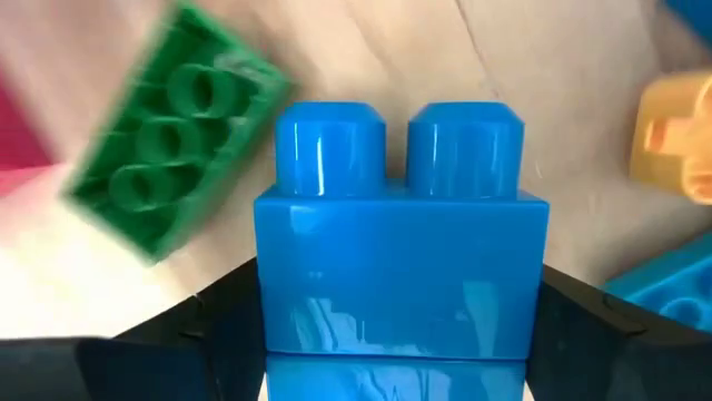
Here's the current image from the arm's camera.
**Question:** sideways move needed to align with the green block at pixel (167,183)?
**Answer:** Left 6.3 cm.

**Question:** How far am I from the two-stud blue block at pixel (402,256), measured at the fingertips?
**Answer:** Approx. 3.5 cm.

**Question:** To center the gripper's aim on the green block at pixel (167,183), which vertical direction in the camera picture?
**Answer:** Up.

